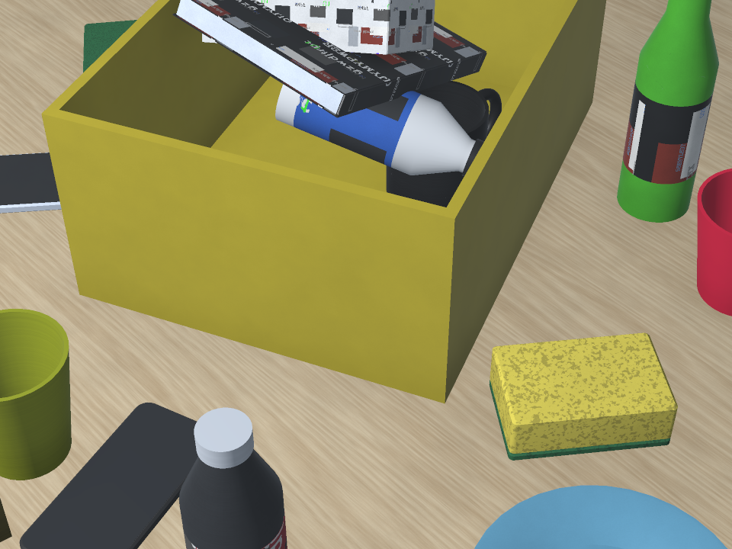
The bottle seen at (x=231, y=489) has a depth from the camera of 672 mm.
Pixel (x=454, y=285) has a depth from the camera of 847 mm.
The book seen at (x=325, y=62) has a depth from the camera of 915 mm.
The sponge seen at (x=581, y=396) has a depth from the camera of 868 mm.
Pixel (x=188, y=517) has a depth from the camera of 688 mm.
